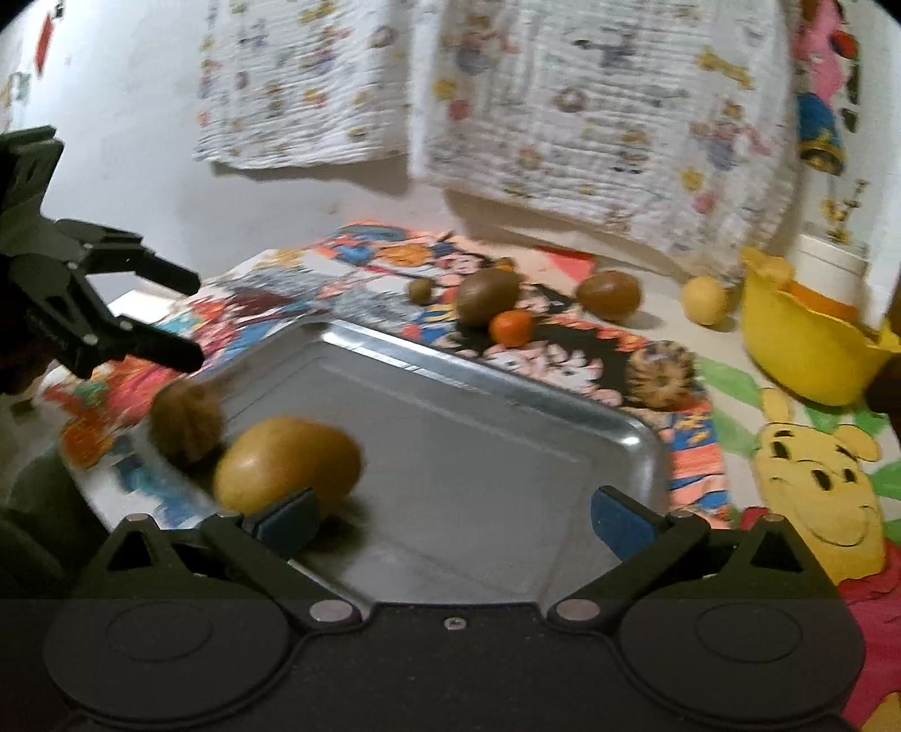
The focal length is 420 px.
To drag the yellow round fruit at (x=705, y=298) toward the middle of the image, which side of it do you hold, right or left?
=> Left.
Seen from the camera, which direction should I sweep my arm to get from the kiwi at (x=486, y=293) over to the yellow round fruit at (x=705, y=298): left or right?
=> Right.
